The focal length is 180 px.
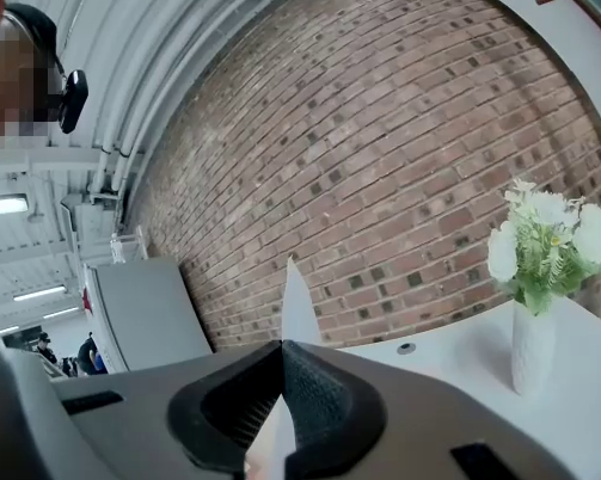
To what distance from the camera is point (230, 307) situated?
0.92 meters

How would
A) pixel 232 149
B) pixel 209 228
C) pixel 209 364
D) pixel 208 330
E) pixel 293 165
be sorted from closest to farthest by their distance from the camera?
pixel 209 364, pixel 293 165, pixel 232 149, pixel 209 228, pixel 208 330

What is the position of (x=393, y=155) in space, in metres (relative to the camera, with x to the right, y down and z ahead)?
(0.293, -0.266, 0.519)

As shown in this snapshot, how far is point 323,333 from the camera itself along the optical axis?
0.67 m

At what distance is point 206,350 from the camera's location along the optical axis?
911 millimetres

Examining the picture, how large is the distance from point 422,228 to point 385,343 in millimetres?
392

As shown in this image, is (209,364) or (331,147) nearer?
(209,364)

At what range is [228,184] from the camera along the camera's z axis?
842 millimetres

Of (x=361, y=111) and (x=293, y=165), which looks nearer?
(x=361, y=111)

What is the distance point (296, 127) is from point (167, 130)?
1246mm

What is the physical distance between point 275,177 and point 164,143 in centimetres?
123.9

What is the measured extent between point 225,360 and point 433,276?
0.61m

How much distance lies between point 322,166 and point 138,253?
1.91 m

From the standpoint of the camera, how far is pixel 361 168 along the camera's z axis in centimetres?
56.8

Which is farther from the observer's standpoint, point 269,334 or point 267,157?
point 269,334

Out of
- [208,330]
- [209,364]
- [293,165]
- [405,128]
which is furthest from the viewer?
[208,330]

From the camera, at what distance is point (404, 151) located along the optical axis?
1.649 feet

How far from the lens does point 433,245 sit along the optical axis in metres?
0.49

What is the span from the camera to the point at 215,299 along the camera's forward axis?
3.187 feet

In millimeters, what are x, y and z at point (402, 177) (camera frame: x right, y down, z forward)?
(313, -195, 515)

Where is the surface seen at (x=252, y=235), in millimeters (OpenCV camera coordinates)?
(-215, -21, 793)

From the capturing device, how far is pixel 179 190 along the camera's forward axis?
42.17 inches

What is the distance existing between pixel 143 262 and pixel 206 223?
1.525 ft
